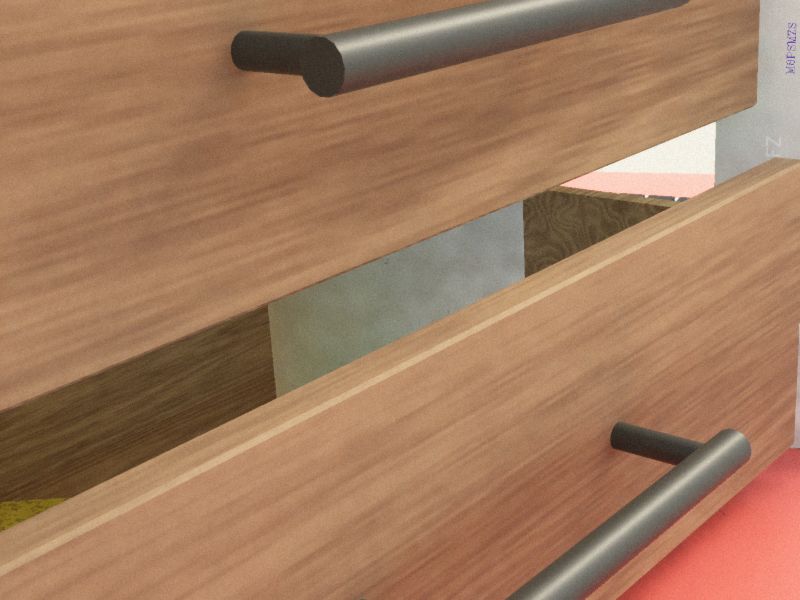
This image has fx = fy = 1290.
What's the as-the-crow-flies distance from pixel x=236, y=442 to pixel x=246, y=510, in inches? Just the number.
0.5

What's the as-the-crow-flies distance from pixel x=474, y=185 to pixel x=247, y=123, in inches? Just the number.
3.2

What's the as-the-crow-flies distance from pixel x=683, y=530 to pixel x=153, y=235, in inches? Just the number.
9.0

Please report how much more distance separates the camera from pixel x=683, y=530 than from pixel x=474, y=185. Give it in inches. Just the number.
3.4

Okay, pixel x=236, y=442 versus pixel x=512, y=103: which one's closer to the camera?
pixel x=236, y=442

Give the depth of pixel x=153, y=235 relative to the camera. Give it in inches. Just the number.
9.7

For this image, determine the depth of pixel x=247, y=123. Give it in inches. Just the number.
10.2

